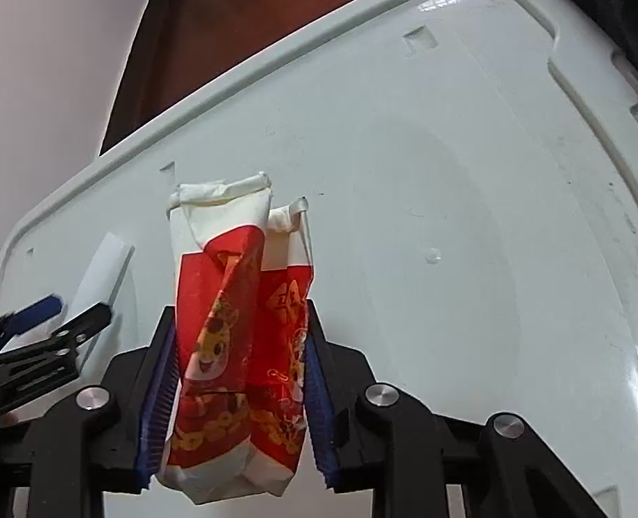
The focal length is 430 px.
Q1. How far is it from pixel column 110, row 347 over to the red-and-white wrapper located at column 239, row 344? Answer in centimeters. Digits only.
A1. 24.0

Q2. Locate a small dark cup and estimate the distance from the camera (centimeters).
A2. small dark cup not visible

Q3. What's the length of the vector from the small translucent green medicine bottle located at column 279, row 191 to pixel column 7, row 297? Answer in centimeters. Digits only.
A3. small translucent green medicine bottle not visible

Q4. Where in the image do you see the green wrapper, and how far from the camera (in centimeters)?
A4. not in view

